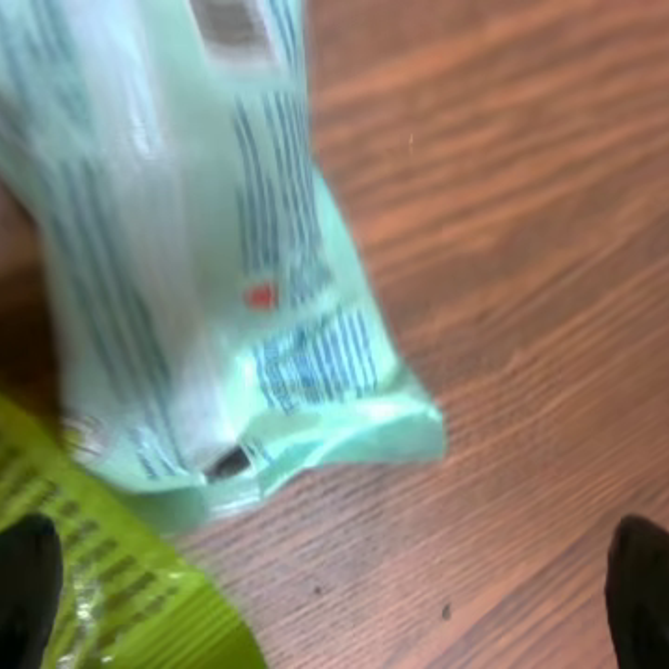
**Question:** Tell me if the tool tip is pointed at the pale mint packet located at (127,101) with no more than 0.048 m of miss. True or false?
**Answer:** False.

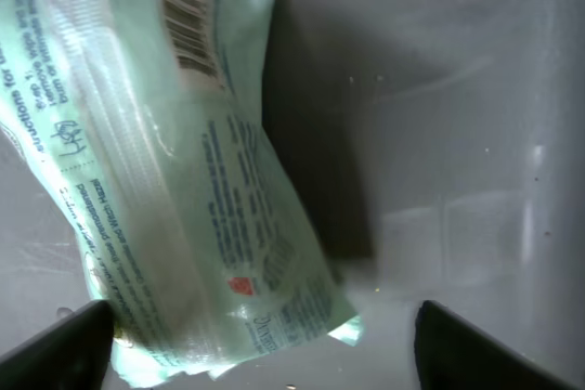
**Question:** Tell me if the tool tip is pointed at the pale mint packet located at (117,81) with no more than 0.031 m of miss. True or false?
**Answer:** False.

